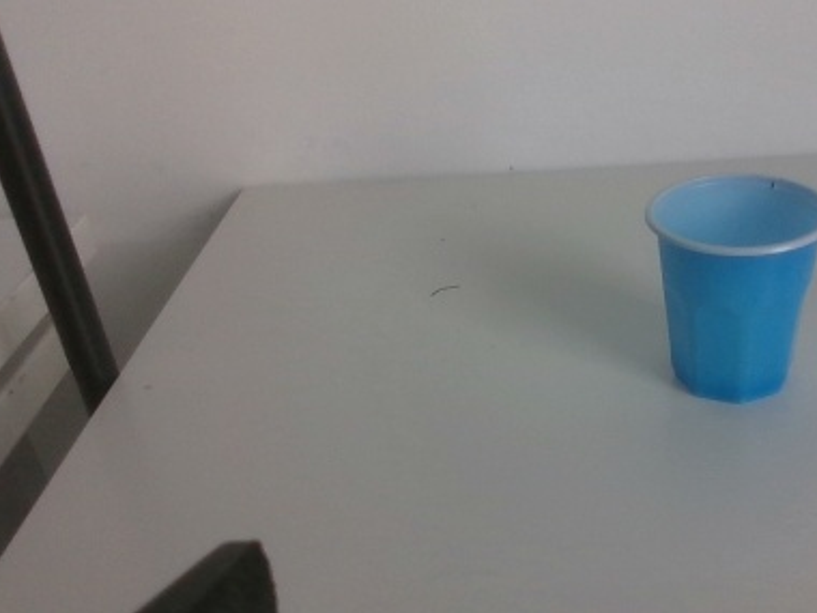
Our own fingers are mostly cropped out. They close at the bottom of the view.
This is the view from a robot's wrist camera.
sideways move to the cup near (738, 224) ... Right: 7.8 centimeters.
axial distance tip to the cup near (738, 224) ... 31.1 centimeters.
